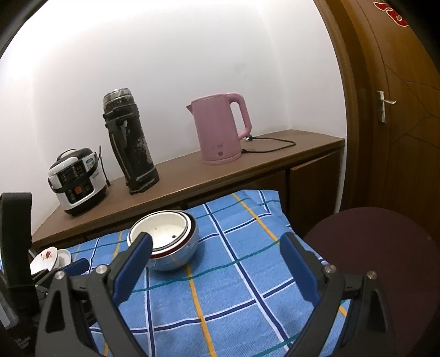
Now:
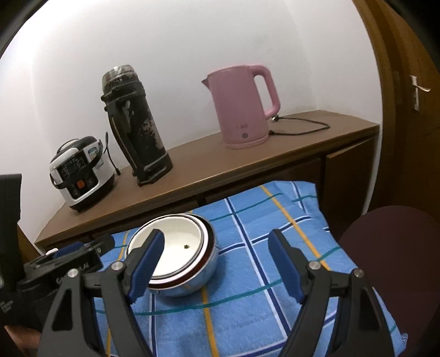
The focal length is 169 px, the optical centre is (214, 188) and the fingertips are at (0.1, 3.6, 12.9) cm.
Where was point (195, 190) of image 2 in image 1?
[179, 197]
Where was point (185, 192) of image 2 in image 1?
[170, 199]
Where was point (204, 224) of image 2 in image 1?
[187, 216]
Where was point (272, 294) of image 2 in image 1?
[240, 266]
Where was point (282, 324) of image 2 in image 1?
[250, 287]
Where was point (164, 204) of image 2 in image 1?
[152, 208]
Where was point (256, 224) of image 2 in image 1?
[228, 220]
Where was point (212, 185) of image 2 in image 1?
[193, 193]
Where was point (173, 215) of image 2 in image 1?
[163, 211]
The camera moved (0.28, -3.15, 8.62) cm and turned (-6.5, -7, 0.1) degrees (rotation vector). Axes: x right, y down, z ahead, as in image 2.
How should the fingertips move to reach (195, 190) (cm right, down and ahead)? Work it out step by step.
Same point in image 1: (179, 197)
Lens distortion: small
Without the rotation = (179, 197) rotated by (6.5, 7, -0.1) degrees = (200, 178)
Shift in y = 178 − 190 = -12 px
Pixels from centre = 178 − 188 = -10 px
Depth = (focal length × move down − pixels from centre × move ahead) / shift = (169 × (-3.15) − (-10) × 8.62) / (-12) = (-532.35 − (-86.2)) / (-12) = -446.15 / (-12) = 37.2 cm
Right of the camera ≈ -4.1 cm
Down from the camera ≈ 0.6 cm
Offset = (right, down, depth) − fingertips = (-4.1, 0.6, 37.2) − (0.1, 3.6, 12.9) = (-4.2, -3.0, 24.3) cm
Between the fingers? no
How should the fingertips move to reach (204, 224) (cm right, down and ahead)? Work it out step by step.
Same point in image 1: (187, 216)
Lens distortion: small
Without the rotation = (187, 216) rotated by (6.5, 7, -0.1) degrees = (208, 196)
Shift in y = 196 − 224 = -28 px
Pixels from centre = 196 − 188 = 8 px
Depth = (focal length × move down − pixels from centre × move ahead) / shift = (169 × (-3.15) − 8 × 8.62) / (-28) = (-532.35 − 68.96) / (-28) = -601.31 / (-28) = 21.5 cm
Right of the camera ≈ -1.3 cm
Down from the camera ≈ 4.8 cm
Offset = (right, down, depth) − fingertips = (-1.3, 4.8, 21.5) − (0.1, 3.6, 12.9) = (-1.4, 1.2, 8.6) cm
Between the fingers? no
